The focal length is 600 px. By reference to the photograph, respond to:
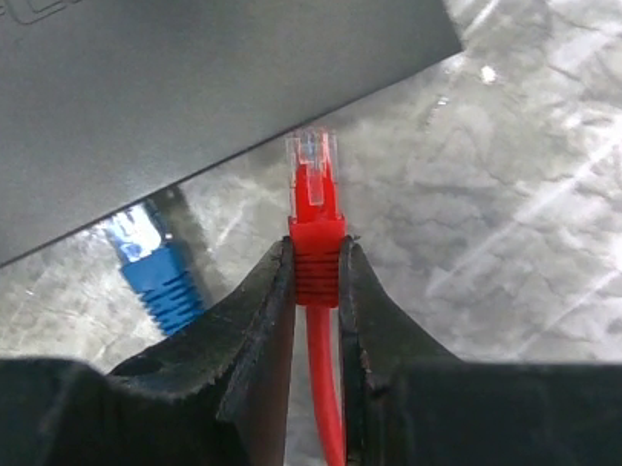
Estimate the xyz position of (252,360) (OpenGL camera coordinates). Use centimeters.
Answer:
(-0.8, -1.7, -8.2)

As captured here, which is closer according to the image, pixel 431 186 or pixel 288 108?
pixel 288 108

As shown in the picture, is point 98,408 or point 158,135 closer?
point 98,408

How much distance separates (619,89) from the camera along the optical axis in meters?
0.153

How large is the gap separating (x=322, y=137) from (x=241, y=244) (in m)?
0.037

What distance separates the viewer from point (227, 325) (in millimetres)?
95

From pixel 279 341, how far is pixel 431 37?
0.074 metres

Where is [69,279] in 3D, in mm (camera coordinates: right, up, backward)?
(-63, -12, -163)

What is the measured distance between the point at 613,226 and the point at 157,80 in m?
0.123

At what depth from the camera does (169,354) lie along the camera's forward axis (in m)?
0.083

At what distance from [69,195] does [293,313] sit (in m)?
0.055

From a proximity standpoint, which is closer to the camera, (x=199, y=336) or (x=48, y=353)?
(x=199, y=336)

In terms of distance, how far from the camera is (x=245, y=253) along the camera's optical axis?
0.161 m

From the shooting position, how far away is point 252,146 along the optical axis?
13.2 centimetres

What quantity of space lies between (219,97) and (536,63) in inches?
3.27

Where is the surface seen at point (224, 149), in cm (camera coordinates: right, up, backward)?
(-1.9, 1.8, -13.2)

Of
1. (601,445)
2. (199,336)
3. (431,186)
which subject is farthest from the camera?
(431,186)

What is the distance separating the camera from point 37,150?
132 mm

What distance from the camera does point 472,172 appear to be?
15.7 cm

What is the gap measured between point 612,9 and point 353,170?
0.080 m

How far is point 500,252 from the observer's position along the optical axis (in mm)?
161

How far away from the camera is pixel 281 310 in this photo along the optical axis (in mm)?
109

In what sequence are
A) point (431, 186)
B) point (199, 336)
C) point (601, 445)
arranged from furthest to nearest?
point (431, 186), point (199, 336), point (601, 445)
